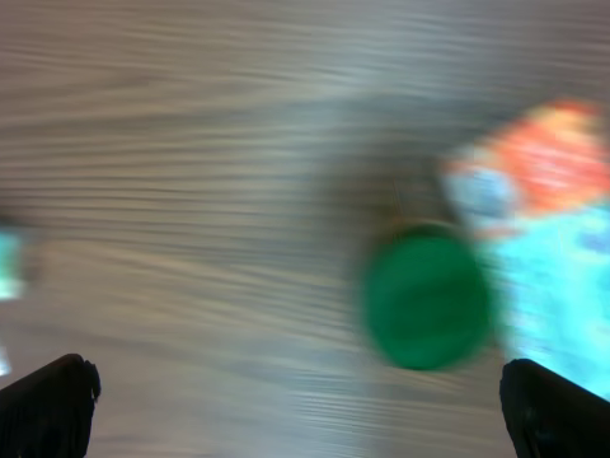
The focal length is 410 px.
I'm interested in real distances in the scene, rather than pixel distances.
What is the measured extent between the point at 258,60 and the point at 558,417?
0.231 meters

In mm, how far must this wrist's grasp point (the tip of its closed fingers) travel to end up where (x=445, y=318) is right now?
106

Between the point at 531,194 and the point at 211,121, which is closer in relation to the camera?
the point at 531,194

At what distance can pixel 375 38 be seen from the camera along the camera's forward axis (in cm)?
23.3

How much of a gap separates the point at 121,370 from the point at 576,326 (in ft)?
1.037

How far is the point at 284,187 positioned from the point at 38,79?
0.179 metres

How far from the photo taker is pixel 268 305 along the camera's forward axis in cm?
28.7

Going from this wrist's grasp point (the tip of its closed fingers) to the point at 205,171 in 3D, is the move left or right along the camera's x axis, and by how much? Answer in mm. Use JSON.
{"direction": "left", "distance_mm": 65}

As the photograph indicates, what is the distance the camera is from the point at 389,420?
29.5 centimetres

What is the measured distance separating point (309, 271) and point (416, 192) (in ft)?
0.282

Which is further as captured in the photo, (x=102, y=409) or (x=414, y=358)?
(x=102, y=409)

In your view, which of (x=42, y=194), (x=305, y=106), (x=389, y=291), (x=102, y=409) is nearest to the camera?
(x=389, y=291)

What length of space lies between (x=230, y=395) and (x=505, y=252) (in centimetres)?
21.8

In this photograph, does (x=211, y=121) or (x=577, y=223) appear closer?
(x=577, y=223)

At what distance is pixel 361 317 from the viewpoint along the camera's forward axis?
0.613 feet

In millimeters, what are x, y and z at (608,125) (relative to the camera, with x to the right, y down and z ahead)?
(169, -58, 226)

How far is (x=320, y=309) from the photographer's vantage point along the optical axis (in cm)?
28.2

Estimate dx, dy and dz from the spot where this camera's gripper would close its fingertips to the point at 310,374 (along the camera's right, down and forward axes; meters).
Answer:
(0.004, 0.070, 0.201)

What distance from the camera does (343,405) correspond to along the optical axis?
29.8 centimetres

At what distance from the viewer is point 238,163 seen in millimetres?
264

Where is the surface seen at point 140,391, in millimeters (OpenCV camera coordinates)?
(-129, 127, 324)

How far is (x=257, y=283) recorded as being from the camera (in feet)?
0.931

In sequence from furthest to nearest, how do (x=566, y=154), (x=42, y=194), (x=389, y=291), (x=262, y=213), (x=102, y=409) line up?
(x=102, y=409)
(x=42, y=194)
(x=262, y=213)
(x=566, y=154)
(x=389, y=291)

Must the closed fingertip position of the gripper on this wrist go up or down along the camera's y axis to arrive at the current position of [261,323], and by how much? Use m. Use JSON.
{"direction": "down", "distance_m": 0.032}

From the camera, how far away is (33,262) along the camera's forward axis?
309 millimetres

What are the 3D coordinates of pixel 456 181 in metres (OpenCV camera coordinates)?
(0.082, -0.026, 0.221)

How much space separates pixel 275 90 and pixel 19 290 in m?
0.250
